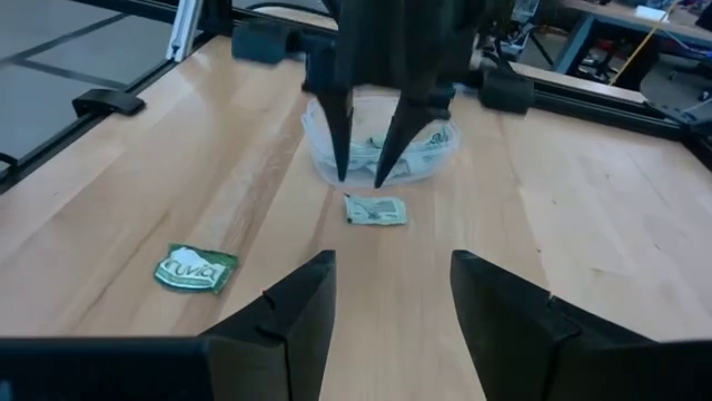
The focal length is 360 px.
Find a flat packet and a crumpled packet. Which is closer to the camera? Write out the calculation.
Flat packet: at (376, 209), depth ≈ 31.4 cm
Crumpled packet: at (197, 270), depth ≈ 23.7 cm
Depths: 23.7 < 31.4
Closer: crumpled packet
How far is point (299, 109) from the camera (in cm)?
41.7
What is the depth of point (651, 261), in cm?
33.1
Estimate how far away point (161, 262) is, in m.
0.239
